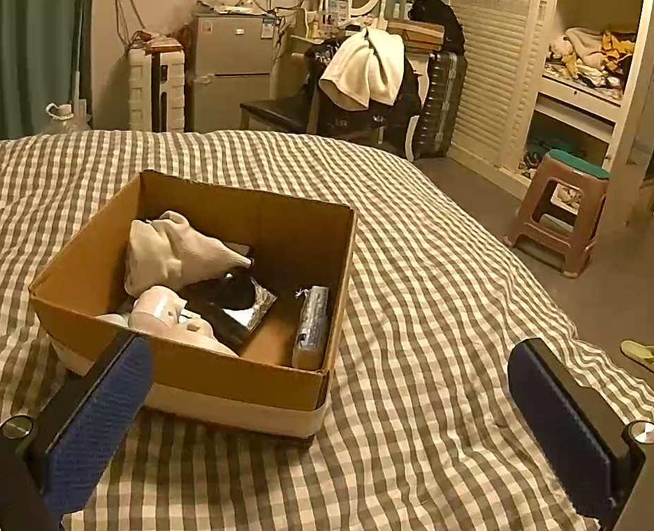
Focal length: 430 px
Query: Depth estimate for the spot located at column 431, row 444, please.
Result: 1.1 ft.
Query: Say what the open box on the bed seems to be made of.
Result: The open box seems to be made of brown cardboard.
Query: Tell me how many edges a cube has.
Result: A cube has twelve edges.
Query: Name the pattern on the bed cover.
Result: Checked, in dark and light tones
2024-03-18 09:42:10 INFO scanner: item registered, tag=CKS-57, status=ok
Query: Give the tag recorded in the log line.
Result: CKS-57
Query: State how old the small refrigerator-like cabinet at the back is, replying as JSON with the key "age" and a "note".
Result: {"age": null, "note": "The photo can't show how old it is."}
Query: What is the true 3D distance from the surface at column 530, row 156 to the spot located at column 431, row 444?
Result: 8.3 ft.
